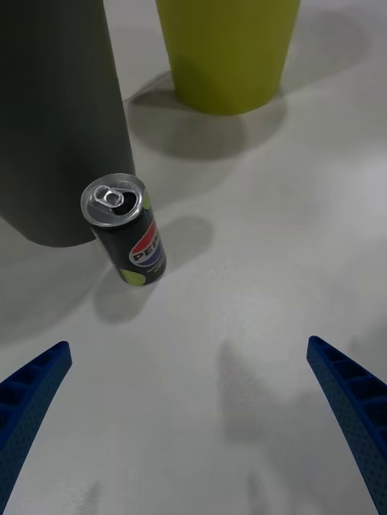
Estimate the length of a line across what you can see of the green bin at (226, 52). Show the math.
Real span ≈ 15.2 cm
Edges: (168, 57), (285, 57)
Span in the image = 285 − 168 = 117 px
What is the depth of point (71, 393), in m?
0.27
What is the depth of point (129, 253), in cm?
26.5
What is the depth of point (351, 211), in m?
0.34
